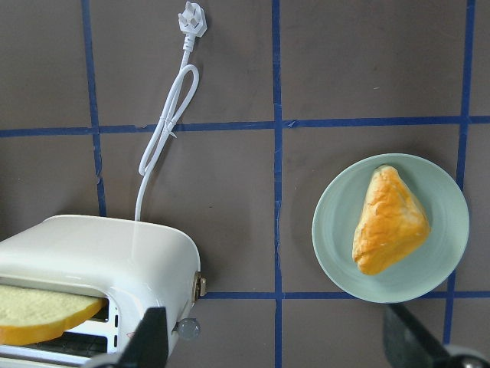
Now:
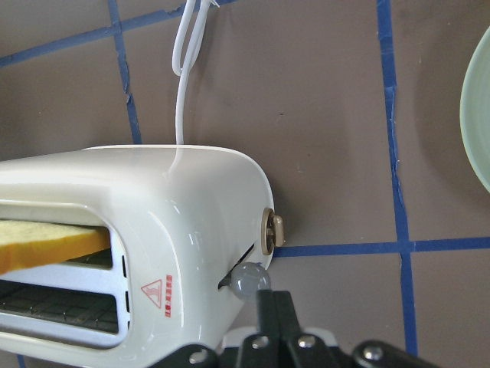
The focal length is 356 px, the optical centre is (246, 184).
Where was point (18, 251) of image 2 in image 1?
[68, 320]
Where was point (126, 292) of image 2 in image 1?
[115, 335]
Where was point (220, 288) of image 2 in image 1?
[172, 333]
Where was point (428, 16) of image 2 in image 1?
[301, 164]
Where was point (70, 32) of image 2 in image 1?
[55, 125]
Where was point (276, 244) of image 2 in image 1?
[200, 295]
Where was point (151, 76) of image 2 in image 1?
[119, 168]
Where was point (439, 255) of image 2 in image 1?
[298, 302]
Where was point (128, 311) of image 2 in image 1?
[115, 346]
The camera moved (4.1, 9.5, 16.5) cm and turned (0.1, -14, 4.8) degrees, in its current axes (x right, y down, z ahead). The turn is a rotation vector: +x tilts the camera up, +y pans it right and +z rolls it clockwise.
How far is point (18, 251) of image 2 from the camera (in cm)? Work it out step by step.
Same point in image 1: (68, 320)
Lens distortion: small
With the camera's turn undone = (68, 320) rotated by (-0.1, 14, -4.8) degrees = (177, 320)
Shift in x = 177 - 18 = 159 px
Pixels from centre = 177 - 246 = -69 px
Depth = (focal length * move right - pixels from centre * move ahead) / shift = (356 * 4.1 - (-69) * 16.5) / 159 = (1459.6 - (-1138.5)) / 159 = 2598.1 / 159 = 16.3 cm
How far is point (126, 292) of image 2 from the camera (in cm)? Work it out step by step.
Same point in image 1: (115, 335)
Lens distortion: small
With the camera's turn undone = (115, 335) rotated by (-0.1, 14, -4.8) degrees = (219, 334)
Shift in x = 219 - 126 = 93 px
Pixels from centre = 219 - 246 = -27 px
Depth = (focal length * move right - pixels from centre * move ahead) / shift = (356 * 4.1 - (-27) * 16.5) / 93 = (1459.6 - (-445.5)) / 93 = 1905.1 / 93 = 20.5 cm
